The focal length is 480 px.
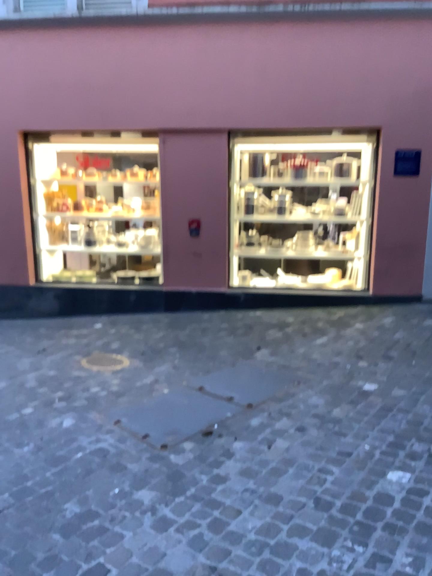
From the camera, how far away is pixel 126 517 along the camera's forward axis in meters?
2.05

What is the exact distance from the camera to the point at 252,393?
3385 millimetres

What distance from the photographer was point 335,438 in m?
2.63

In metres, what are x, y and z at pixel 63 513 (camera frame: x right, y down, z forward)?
(-0.66, 1.01, 2.11)

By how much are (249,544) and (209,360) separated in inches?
95.3

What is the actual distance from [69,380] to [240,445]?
1.80 metres

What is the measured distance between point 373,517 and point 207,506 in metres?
0.69

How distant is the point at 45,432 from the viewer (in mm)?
2932

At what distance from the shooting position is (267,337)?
4.80 meters

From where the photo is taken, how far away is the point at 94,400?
3.40 meters

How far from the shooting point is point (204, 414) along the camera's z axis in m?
3.09

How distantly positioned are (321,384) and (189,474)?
56.0 inches

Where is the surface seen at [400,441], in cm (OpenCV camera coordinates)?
(98, 84, 255)

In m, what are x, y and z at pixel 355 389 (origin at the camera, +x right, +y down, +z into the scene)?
(0.97, 0.74, 3.32)

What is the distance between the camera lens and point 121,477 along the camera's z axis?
237cm

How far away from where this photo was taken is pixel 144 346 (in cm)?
477
